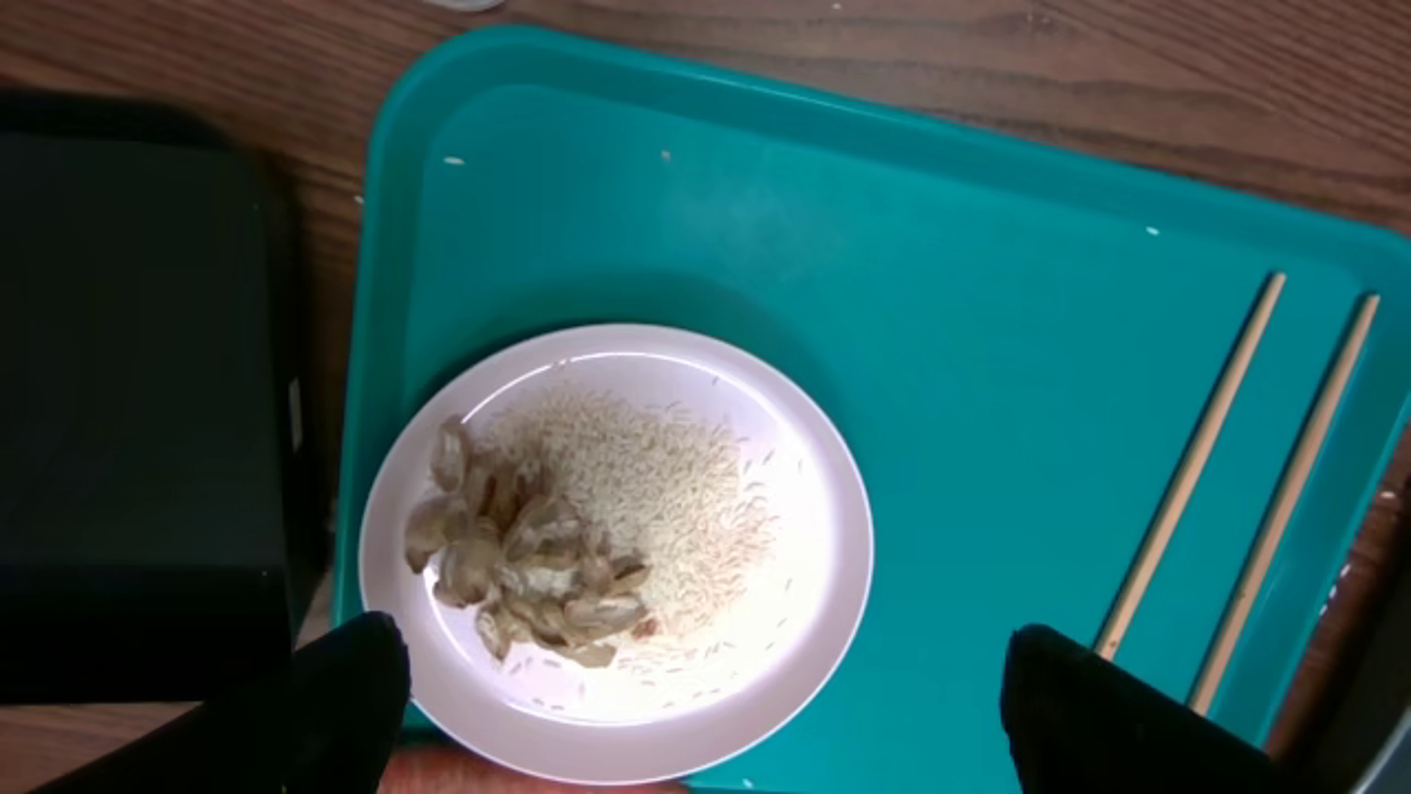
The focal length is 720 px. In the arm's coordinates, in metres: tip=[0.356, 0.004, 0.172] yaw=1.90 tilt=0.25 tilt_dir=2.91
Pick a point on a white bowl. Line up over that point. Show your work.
White bowl: at (565, 742)
Going straight down, the gripper lands at: (642, 381)
Gap right in the picture ≈ -0.033 m
Gap up in the picture ≈ -0.148 m
Picture right, in the arm's axes = (cos(yaw), sin(yaw)) = (cos(1.90), sin(1.90)) = (-0.323, 0.946)
Picture up, in the arm's axes = (-sin(yaw), cos(yaw)) = (-0.946, -0.323)
Move = gap right × picture right + gap up × picture up = -0.033 × (-0.323, 0.946) + (-0.148) × (-0.946, -0.323) = (0.151, 0.017) m
Target = tip + move = (0.356, 0.004) + (0.151, 0.017) = (0.507, 0.021) m
Distance to move = √(0.151² + 0.017²) = 0.152 m
Lined up before the move (within 0.02 m)? 0.152 ≥ 0.02, so no
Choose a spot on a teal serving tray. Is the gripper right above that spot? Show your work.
Teal serving tray: at (993, 285)
Going straight down, the gripper lands at: (642, 381)
Gap right in the picture ≈ 0.134 m
Gap up in the picture ≈ 0.033 m
Picture right, in the arm's axes = (cos(yaw), sin(yaw)) = (cos(1.90), sin(1.90)) = (-0.323, 0.946)
Picture up, in the arm's axes = (-sin(yaw), cos(yaw)) = (-0.946, -0.323)
Move = gap right × picture right + gap up × picture up = 0.134 × (-0.323, 0.946) + 0.033 × (-0.946, -0.323) = (-0.074, 0.116) m
Target = tip + move = (0.356, 0.004) + (-0.074, 0.116) = (0.282, 0.120) m
Distance to move = √((-0.074)² + 0.116²) = 0.138 m
Lined up (within 0.02 m)? 0.138 ≥ 0.02, so no
